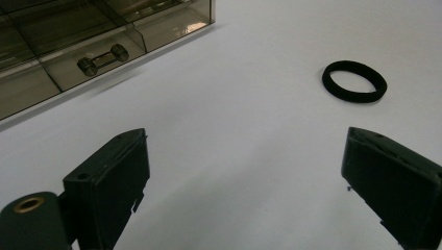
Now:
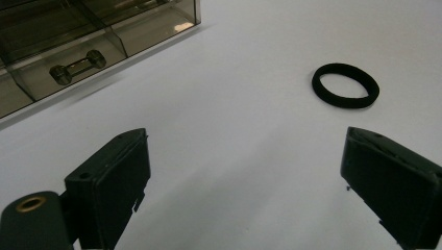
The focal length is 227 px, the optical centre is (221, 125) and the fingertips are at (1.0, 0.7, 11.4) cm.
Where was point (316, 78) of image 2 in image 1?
[326, 74]
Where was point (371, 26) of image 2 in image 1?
[377, 27]
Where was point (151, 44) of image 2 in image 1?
[169, 41]
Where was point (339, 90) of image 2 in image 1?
[348, 85]
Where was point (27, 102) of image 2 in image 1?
[55, 92]
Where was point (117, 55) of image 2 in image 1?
[137, 50]
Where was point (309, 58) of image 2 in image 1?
[318, 56]
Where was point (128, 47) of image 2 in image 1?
[148, 43]
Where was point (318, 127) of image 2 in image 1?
[329, 120]
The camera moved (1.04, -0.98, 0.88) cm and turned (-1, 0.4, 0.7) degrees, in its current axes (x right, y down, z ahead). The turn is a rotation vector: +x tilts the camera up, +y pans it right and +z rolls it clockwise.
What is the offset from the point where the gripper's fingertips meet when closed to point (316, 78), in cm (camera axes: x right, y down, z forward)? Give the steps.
In image 1: (326, 74)
Lens distortion: small
Corrected for the turn = (326, 74) rotated by (1, -0.4, -0.7) degrees = (324, 69)
Disparity in y = 69 - 78 = -9 px, too small to triangulate
Depth by eye ~ 17.9 cm
Right of the camera = (x - centre x) * depth / focal length = (316 - 221) * 17.9 / 227 = 7.5 cm
Down from the camera = (y - centre y) * depth / focal length = (78 - 125) * 17.9 / 227 = -3.7 cm
From the fingertips = (right, down, depth) - fingertips = (7.5, -3.7, 17.9) - (1.0, 0.7, 11.4) = (6.5, -4.4, 6.5) cm
Between the fingers? no
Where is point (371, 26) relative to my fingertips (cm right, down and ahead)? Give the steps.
In image 1: (377, 27)
Lens distortion: small
Corrected for the turn = (377, 27) rotated by (1, -0.4, -0.7) degrees = (375, 21)
Disparity in y = 21 - 26 = -5 px, too small to triangulate
Depth by eye ~ 23.3 cm
Right of the camera ~ 15.6 cm
Down from the camera ~ -10.3 cm
From the fingertips = (right, down, depth) - fingertips = (15.6, -10.3, 23.3) - (1.0, 0.7, 11.4) = (14.6, -11.0, 11.9) cm
Between the fingers? no
